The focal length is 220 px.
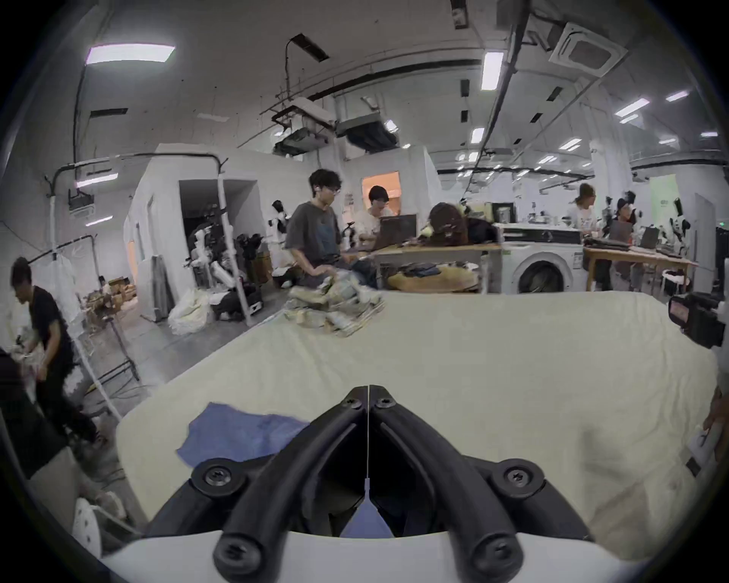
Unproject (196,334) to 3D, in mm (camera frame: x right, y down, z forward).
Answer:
(-2125, 536, 2169)

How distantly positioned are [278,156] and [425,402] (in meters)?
5.94

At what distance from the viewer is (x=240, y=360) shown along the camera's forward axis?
547 mm

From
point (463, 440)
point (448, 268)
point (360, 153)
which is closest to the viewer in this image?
point (463, 440)

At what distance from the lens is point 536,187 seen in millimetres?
5309

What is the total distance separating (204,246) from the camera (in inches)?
84.92

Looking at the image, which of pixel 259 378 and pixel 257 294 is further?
pixel 257 294

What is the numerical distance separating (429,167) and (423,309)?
21.054 feet

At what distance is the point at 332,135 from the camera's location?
4.98 m

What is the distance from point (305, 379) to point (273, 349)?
19.7 centimetres

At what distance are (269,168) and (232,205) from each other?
1264 millimetres

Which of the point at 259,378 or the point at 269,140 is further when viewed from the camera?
the point at 269,140

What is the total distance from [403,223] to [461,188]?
22.289 feet

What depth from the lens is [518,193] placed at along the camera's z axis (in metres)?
5.68

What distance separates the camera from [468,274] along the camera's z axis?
1639mm

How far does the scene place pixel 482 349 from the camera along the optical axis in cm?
49.2

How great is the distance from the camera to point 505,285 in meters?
1.16

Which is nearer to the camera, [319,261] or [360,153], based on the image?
[319,261]

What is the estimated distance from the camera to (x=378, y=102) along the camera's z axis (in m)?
4.69

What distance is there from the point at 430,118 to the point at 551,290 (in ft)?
23.11

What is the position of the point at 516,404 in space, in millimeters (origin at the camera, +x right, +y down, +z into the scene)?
(281, 209, 300)

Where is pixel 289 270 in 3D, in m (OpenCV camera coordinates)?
(-1.267, -0.373, 3.480)

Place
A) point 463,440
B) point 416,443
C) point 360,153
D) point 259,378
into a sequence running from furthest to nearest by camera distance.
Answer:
point 360,153 → point 259,378 → point 463,440 → point 416,443
